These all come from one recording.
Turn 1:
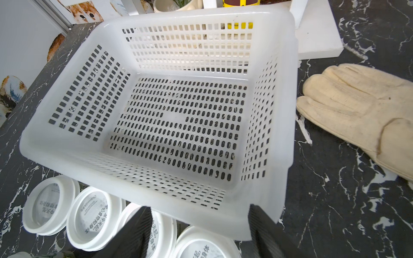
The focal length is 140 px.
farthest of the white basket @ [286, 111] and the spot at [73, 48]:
the spot at [73, 48]
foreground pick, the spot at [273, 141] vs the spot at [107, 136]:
the spot at [273, 141]
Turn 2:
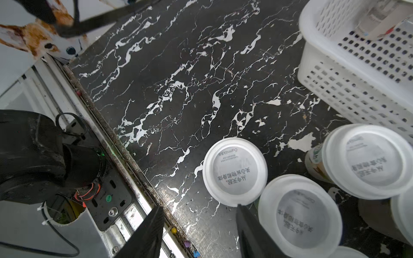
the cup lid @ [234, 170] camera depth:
16cm
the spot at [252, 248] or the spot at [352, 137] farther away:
the spot at [352, 137]
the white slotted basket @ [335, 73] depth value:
17cm
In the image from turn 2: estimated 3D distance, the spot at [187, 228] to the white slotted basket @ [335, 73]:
27cm
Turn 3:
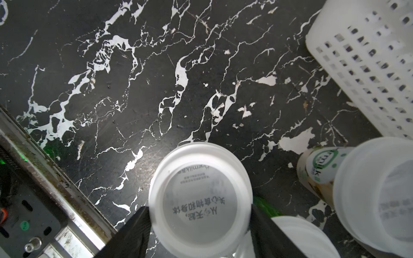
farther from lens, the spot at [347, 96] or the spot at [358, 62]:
the spot at [347, 96]
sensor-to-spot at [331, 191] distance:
11cm
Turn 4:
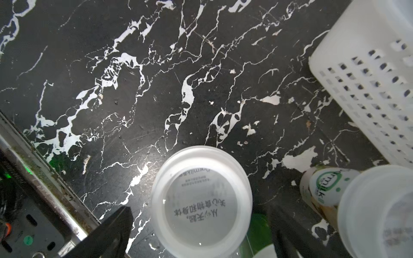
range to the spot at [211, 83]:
17cm
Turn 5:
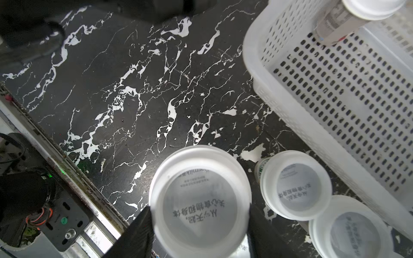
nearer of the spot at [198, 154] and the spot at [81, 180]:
the spot at [198, 154]
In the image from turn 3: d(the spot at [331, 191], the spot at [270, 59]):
14cm
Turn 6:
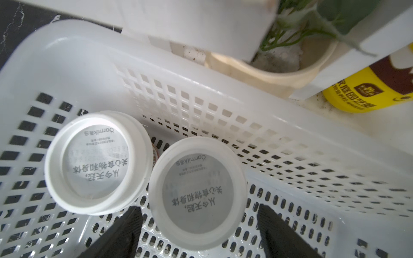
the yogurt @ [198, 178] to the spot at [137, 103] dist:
9cm
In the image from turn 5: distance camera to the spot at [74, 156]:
25cm
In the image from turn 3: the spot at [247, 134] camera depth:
17cm
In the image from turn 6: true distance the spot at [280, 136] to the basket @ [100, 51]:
13cm
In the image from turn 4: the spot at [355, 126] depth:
17cm
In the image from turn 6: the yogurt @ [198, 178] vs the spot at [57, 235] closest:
the yogurt @ [198, 178]
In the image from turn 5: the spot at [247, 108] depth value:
24cm
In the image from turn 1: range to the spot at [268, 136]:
15cm
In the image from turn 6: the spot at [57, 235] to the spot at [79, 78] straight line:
15cm
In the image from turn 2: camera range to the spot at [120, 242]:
22cm
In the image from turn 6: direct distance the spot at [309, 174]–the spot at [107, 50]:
18cm
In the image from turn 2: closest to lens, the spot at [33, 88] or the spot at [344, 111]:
the spot at [344, 111]
